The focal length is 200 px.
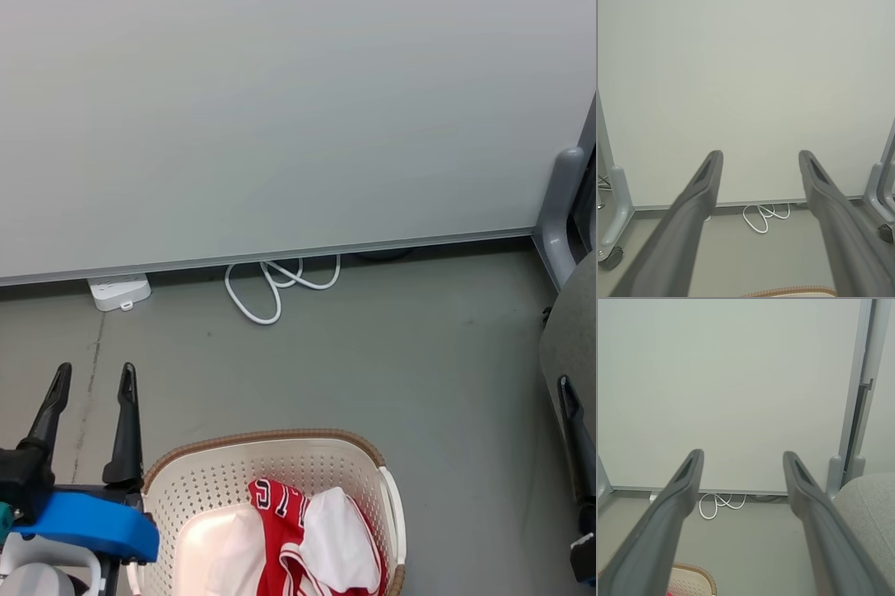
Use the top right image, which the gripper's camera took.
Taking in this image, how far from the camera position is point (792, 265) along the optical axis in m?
0.629

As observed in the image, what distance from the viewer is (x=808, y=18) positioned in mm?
527

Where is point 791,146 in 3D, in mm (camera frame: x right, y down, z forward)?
(160, -9, 694)

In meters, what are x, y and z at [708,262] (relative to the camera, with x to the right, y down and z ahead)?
(-0.117, 0.356, 0.644)

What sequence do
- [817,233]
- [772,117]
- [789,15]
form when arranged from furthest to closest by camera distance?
[817,233], [772,117], [789,15]

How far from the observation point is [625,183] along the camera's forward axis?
2.327 feet

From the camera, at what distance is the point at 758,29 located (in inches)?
21.05

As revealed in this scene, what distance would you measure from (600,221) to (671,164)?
0.383 m

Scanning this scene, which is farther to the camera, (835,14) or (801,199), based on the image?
(801,199)

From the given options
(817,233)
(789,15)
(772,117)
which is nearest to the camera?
(789,15)

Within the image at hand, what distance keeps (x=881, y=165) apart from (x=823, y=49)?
20.28 inches

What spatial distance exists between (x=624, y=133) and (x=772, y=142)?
464 mm

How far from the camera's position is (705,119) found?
0.635 m

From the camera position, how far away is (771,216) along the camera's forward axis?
0.815 m

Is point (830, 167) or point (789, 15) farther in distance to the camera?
point (830, 167)

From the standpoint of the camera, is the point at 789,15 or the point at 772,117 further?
the point at 772,117

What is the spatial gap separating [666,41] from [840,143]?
638 mm

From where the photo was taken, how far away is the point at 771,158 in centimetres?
71.1

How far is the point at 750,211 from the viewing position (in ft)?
2.759

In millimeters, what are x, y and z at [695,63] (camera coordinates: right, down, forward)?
(-139, -237, 565)

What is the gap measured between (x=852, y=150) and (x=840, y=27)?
42.1 centimetres

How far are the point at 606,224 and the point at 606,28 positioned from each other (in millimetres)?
660

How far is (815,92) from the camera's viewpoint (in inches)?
24.31
